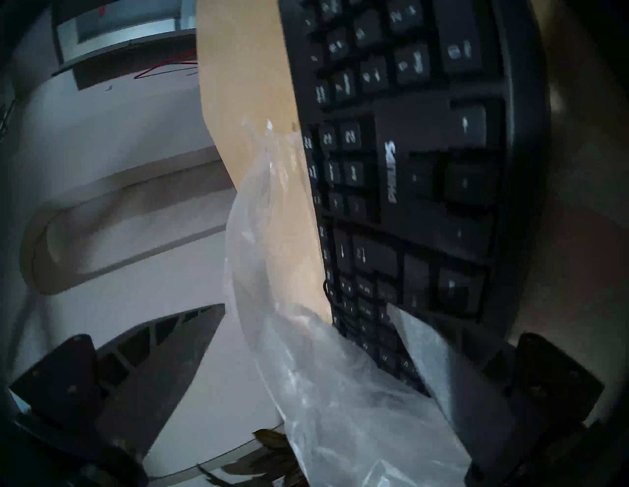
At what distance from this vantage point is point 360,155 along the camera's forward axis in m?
0.120

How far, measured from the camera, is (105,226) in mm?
1625

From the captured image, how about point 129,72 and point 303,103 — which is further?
point 129,72

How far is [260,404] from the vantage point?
54.66 inches

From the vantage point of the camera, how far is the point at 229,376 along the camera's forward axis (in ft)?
4.641

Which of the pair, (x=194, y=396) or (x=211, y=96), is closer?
(x=211, y=96)

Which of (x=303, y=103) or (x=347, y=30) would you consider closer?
(x=347, y=30)

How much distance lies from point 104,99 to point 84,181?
4.729ft

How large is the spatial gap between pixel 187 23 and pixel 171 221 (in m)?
4.152

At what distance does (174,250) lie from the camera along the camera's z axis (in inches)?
58.77

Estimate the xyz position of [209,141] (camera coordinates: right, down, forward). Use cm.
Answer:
(-84.3, -85.1, 193.4)

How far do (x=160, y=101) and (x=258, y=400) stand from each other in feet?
8.805

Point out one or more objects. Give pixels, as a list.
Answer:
- bag (339, 391)

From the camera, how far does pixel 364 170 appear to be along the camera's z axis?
0.122m

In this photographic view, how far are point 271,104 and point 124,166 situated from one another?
2.044 m

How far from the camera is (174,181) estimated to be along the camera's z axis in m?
1.923

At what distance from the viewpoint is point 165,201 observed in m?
1.828

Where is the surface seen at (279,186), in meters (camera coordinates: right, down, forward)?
(-0.037, -0.066, 0.283)
